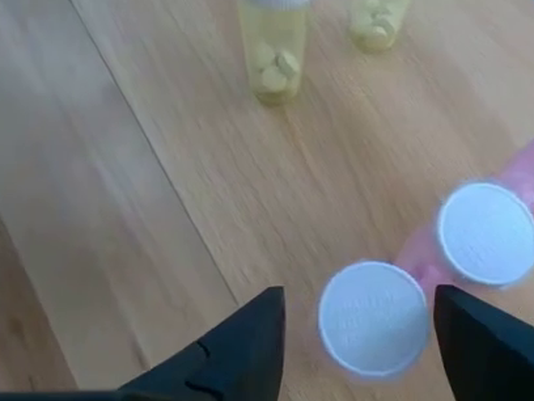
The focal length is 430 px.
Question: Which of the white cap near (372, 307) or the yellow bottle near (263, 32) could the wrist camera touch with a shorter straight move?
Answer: The white cap

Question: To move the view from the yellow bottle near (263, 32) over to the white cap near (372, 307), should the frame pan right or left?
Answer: Right

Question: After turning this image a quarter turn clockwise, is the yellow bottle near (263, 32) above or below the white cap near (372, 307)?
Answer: Above

